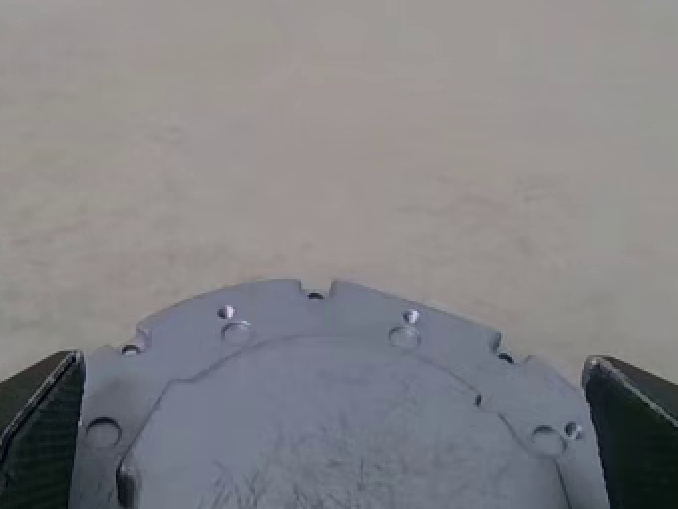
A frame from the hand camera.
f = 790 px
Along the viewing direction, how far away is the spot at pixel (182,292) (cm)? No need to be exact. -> Roughly 16 centimetres.
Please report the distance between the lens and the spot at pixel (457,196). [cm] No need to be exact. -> The spot at pixel (457,196) sits about 18 centimetres away.
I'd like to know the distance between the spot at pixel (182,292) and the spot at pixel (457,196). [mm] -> Best guess: 65 millimetres.
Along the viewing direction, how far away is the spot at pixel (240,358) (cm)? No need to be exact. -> Its depth is about 11 centimetres.
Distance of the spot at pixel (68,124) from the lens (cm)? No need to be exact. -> About 19 centimetres.
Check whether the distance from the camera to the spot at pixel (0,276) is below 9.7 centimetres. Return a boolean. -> False
